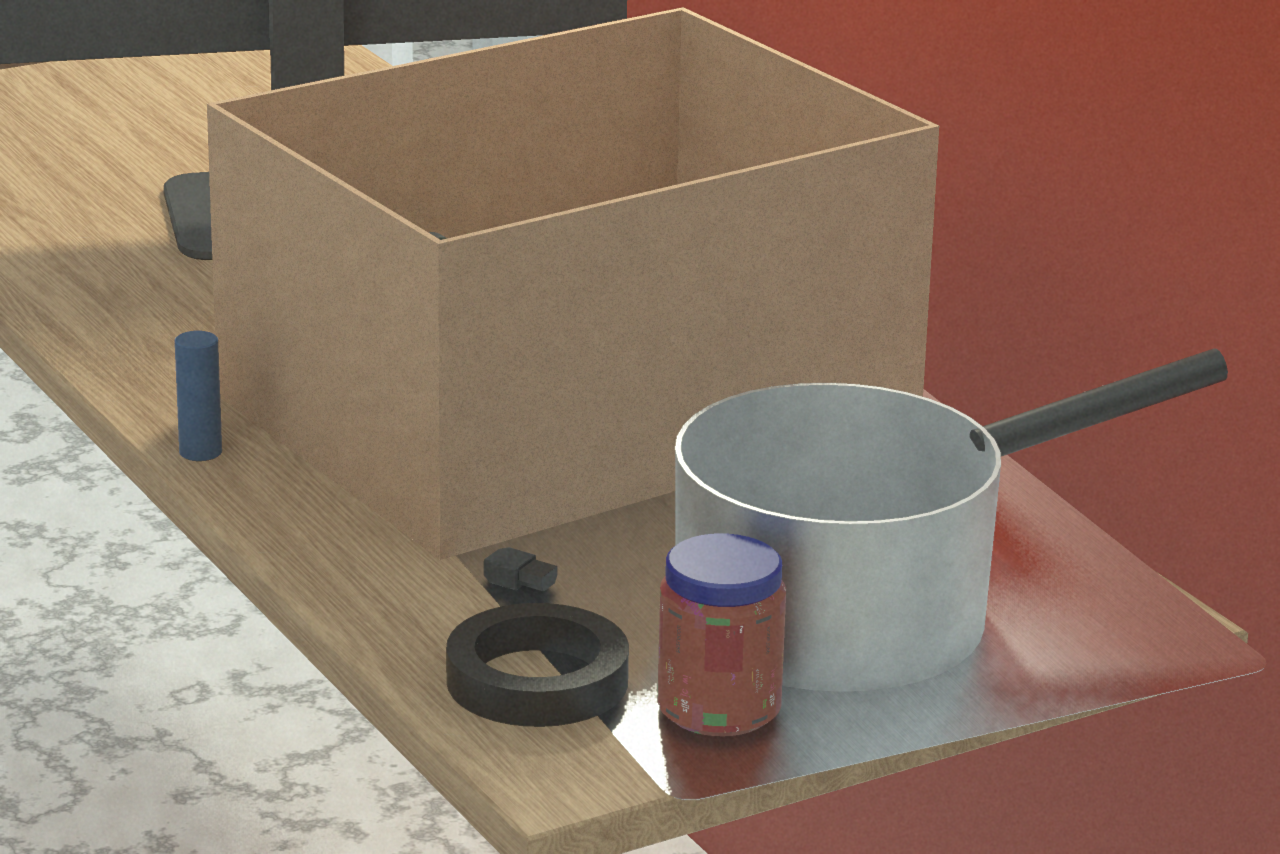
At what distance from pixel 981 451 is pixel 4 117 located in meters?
1.141

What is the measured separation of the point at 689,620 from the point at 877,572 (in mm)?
125

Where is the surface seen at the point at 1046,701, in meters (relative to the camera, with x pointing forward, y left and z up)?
(2.047, -0.244, -0.165)

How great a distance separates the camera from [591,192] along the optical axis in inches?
100.11

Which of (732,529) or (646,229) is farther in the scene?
(646,229)

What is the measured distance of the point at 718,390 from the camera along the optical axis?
2285 millimetres

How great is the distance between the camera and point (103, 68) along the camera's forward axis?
3.047 m

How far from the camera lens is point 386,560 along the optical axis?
2.196m

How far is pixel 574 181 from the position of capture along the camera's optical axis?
2530 mm

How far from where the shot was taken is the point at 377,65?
3.069 m

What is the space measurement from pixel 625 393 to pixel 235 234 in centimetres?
30.6

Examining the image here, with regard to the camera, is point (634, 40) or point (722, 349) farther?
point (634, 40)

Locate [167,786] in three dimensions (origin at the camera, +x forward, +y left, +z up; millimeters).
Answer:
(3467, 481, -366)

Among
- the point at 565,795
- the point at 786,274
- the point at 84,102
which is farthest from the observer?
the point at 84,102

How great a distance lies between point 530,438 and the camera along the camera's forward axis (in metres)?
2.205

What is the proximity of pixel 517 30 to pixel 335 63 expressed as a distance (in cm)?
15.2

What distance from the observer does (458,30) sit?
8.845ft
